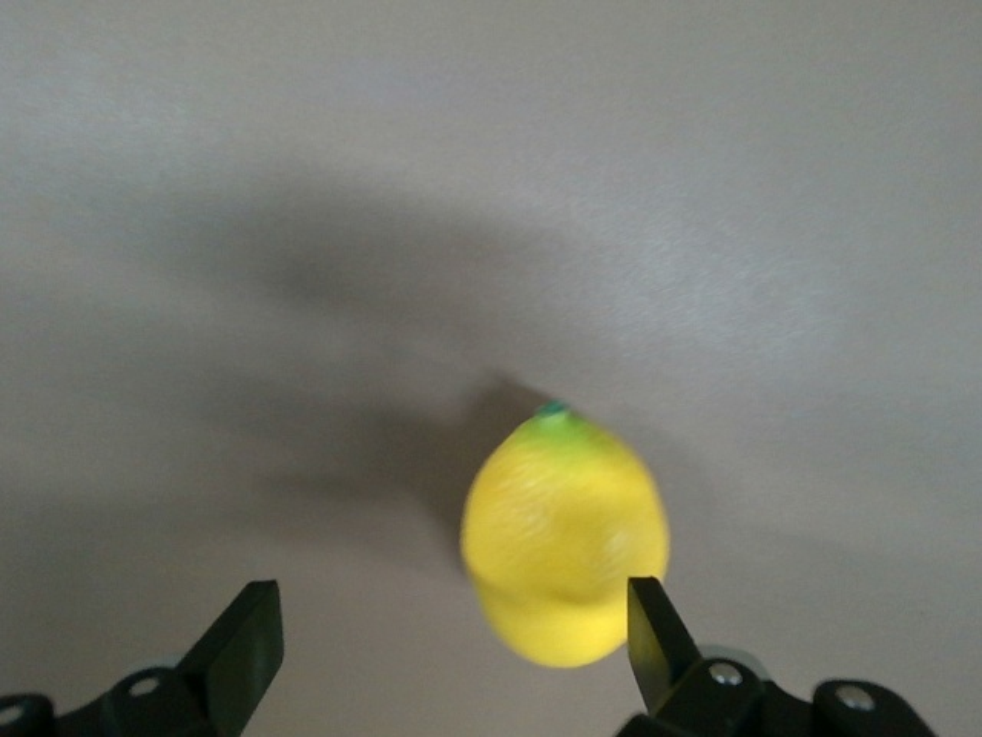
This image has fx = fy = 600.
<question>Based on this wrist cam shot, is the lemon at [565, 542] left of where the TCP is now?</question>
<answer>No.</answer>
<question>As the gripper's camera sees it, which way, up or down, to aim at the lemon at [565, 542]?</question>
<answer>Up.</answer>
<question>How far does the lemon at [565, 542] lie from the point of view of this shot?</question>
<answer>165 millimetres.</answer>
